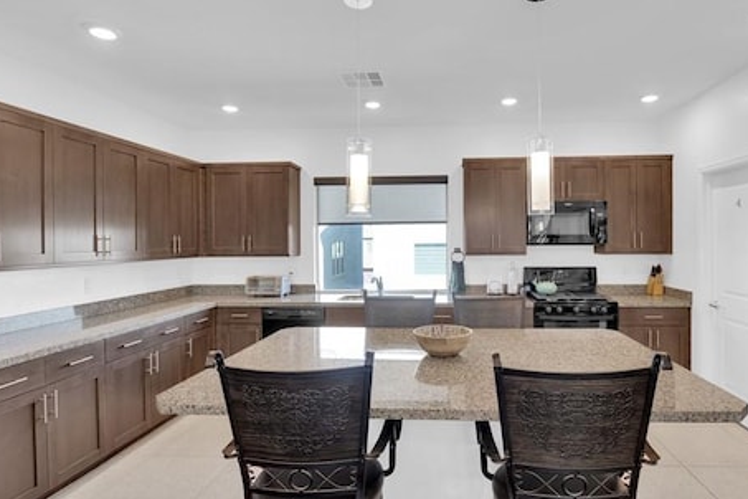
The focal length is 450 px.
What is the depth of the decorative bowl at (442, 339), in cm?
206.1
